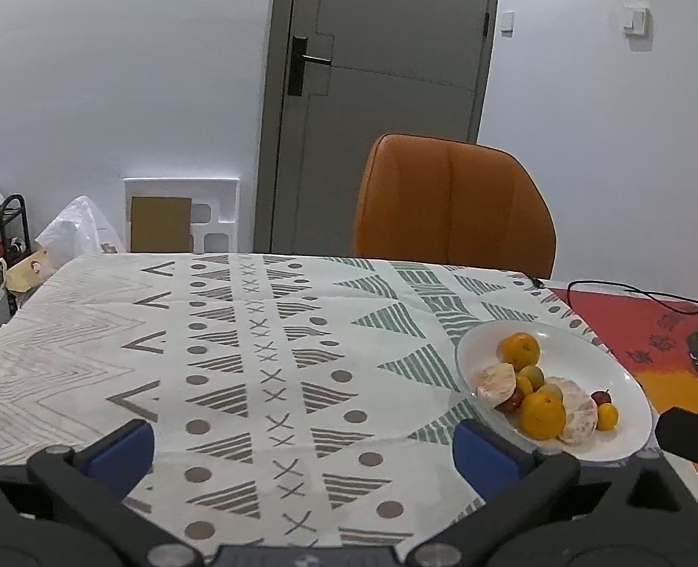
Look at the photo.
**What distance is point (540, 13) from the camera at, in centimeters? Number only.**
129.1

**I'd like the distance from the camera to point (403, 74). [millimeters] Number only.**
1636

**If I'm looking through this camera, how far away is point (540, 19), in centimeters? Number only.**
130.0

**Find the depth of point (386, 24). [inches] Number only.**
60.5

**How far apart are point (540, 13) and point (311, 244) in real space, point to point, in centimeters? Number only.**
128.8

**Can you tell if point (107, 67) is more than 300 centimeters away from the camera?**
No.

